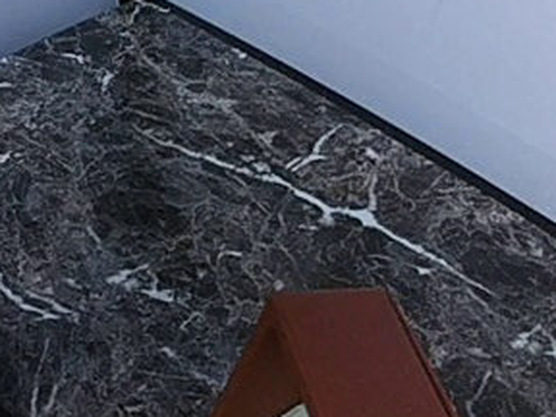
the surface at <473, 116> / the surface at <6, 379> distance: 376 mm.
the surface at <242, 170> distance from lens: 475 mm.
straight-line distance the surface at <139, 385> to the surface at <60, 172>: 186 mm.
depth at the surface at <271, 51>: 617 mm.
the surface at <6, 379>/the surface at <473, 116> farther from lens: The surface at <473, 116>.
the surface at <473, 230> distance from viewpoint: 448 mm.
the surface at <139, 385> z distance from camera: 349 mm.
camera depth of the surface at <60, 172>: 462 mm.
